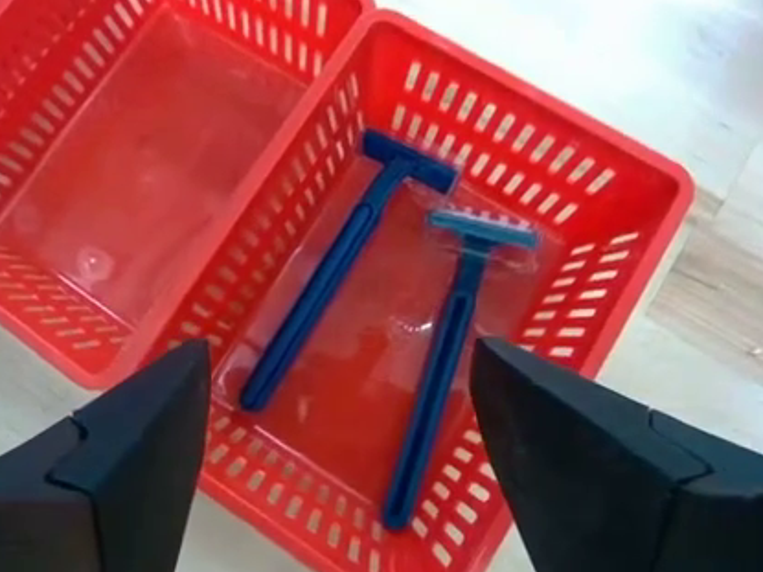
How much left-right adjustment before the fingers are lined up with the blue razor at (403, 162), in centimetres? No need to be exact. Right 3cm.
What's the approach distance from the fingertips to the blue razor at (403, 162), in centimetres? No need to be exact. 14cm.
